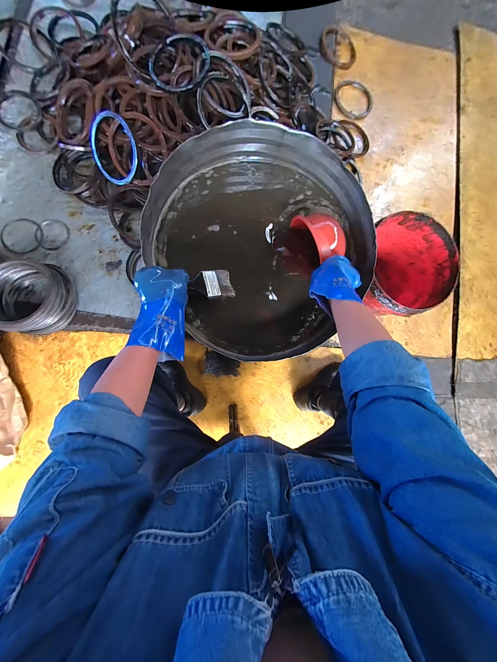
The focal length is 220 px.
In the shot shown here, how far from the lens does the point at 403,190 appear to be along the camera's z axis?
3.270ft

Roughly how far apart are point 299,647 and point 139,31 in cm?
142.3

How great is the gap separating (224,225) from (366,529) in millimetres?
641

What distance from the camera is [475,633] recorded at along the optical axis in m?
0.126

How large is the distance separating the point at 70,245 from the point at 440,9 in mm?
2301

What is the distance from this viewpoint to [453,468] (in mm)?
188

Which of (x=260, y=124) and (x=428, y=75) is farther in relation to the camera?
(x=428, y=75)

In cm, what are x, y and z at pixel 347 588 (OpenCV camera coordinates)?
(6.0, 15.5, 13.0)

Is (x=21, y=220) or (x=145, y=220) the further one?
(x=21, y=220)

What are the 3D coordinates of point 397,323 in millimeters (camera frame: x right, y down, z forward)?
(646, -31, 937)

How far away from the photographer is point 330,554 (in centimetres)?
18.1

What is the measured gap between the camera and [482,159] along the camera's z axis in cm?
102.1

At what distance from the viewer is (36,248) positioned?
843mm

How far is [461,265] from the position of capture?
0.943 metres

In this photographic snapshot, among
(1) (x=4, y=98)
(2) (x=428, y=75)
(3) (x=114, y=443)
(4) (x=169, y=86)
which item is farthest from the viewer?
(2) (x=428, y=75)

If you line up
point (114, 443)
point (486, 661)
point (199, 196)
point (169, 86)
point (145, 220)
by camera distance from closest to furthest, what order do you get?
point (486, 661)
point (114, 443)
point (145, 220)
point (199, 196)
point (169, 86)

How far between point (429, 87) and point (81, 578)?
1.960m

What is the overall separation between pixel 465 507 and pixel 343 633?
137 millimetres

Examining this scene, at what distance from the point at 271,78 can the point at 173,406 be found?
49.48 inches

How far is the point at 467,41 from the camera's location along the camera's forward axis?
44.76 inches

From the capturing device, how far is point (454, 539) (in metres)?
0.157

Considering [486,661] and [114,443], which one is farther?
[114,443]

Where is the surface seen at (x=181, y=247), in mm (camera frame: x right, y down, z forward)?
(-176, -219, 563)
